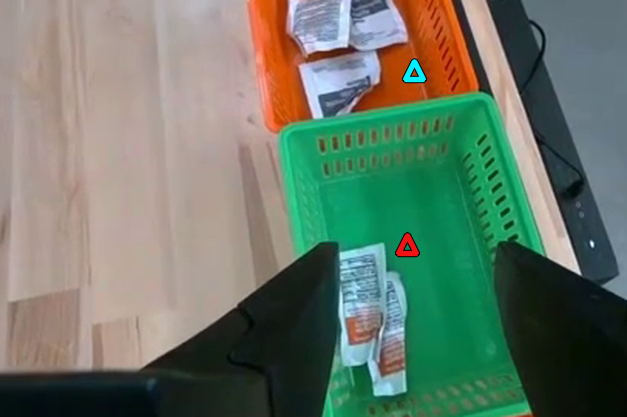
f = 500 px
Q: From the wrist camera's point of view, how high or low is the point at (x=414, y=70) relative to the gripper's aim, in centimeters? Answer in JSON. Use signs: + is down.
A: {"down_cm": -0.4}
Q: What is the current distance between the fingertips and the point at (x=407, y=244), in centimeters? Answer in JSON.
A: {"estimate_cm": 18.2}
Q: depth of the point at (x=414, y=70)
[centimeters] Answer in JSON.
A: {"estimate_cm": 32.9}
